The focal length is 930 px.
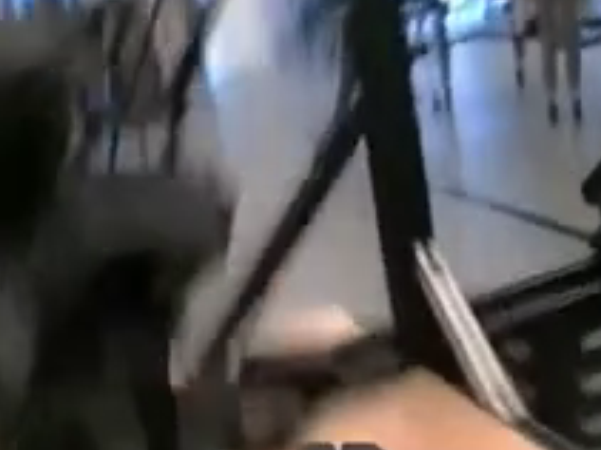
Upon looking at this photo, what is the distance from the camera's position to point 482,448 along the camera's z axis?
2.111ft

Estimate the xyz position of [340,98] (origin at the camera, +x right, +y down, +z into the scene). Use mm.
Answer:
(29, -93, 708)

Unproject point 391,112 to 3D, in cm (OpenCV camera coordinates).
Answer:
(6.7, -8.3, 71.2)

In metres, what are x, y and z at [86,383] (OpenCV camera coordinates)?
(-0.066, 0.049, 0.278)

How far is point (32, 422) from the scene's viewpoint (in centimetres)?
26.6

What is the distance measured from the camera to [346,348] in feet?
2.590

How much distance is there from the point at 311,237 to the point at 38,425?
1.525 ft

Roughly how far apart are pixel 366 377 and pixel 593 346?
21.6 centimetres

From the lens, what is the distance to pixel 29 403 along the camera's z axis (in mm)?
271

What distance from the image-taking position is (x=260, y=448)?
0.684 metres

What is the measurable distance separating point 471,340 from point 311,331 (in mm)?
169

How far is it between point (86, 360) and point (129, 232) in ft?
0.142

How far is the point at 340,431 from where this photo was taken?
69.4 centimetres

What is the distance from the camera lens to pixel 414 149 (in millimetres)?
723

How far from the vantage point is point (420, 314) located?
75.4cm

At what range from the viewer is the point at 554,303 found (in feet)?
2.690

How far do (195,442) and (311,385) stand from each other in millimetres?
465
